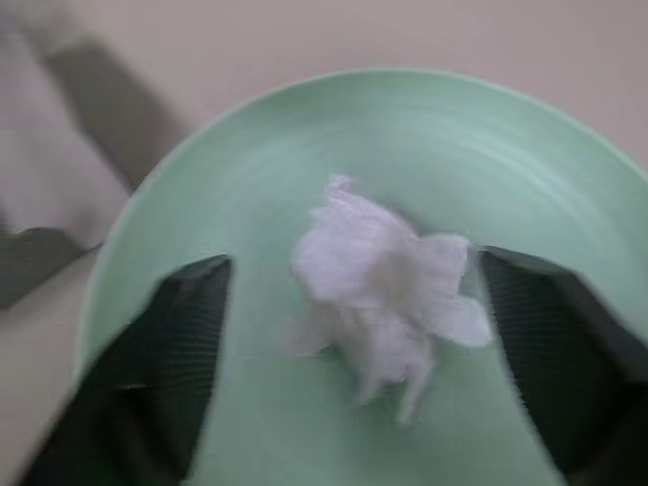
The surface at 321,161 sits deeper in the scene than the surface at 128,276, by 41 mm.
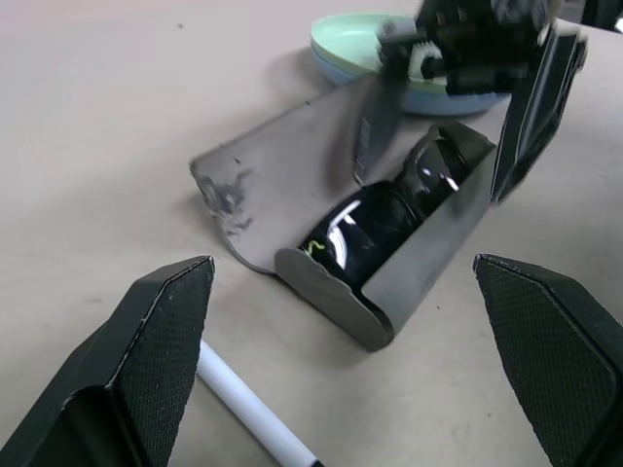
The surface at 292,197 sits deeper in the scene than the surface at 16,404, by 82 mm.
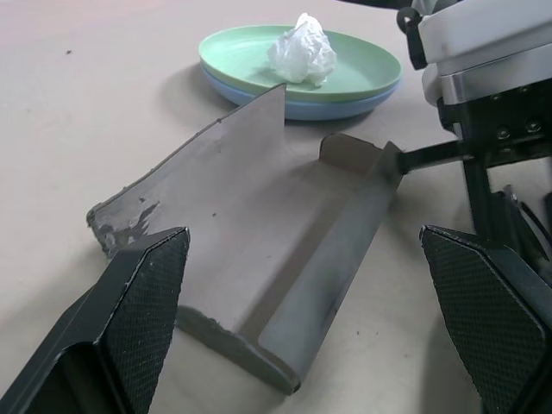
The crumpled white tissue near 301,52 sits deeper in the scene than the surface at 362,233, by 135 mm.
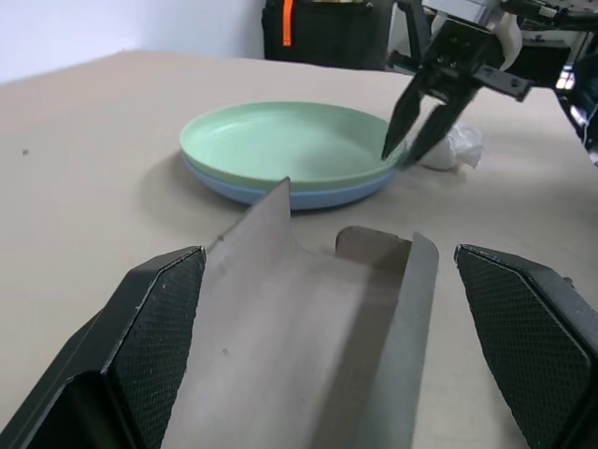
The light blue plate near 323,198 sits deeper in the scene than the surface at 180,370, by 177 mm.
